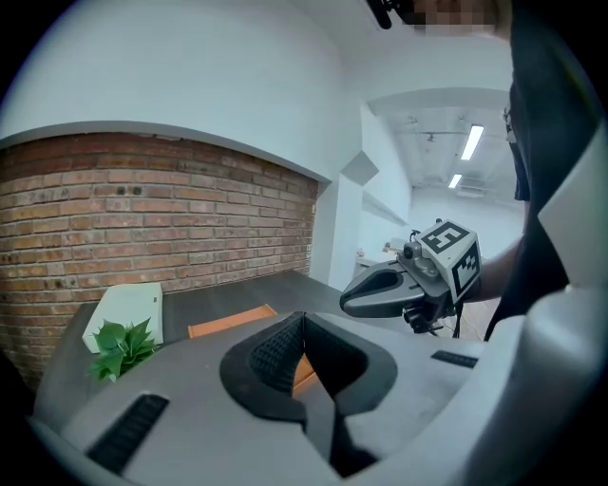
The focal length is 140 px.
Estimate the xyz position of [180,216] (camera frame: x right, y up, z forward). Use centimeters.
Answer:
(-54.1, 11.6, 50.8)

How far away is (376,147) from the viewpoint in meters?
1.00

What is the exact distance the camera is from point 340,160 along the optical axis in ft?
3.07

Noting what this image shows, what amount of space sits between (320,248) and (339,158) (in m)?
0.69

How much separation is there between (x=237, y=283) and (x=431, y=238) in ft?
2.69

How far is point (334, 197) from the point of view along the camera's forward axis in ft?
3.30

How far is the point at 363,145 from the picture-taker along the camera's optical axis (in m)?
0.82

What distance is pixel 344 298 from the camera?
0.18 metres

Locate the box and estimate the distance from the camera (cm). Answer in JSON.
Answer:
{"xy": [229, 321], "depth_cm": 34.8}

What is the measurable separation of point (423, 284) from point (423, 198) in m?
5.34

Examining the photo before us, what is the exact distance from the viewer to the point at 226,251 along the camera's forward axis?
0.69 metres

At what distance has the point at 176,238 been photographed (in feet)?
1.66

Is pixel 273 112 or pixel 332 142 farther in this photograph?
pixel 332 142

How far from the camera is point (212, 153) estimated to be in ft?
1.78

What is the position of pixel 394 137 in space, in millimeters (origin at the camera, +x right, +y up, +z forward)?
(1831, 2166, 2239)

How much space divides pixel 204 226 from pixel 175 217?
0.454 feet

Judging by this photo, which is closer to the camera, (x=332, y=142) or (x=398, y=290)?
(x=398, y=290)
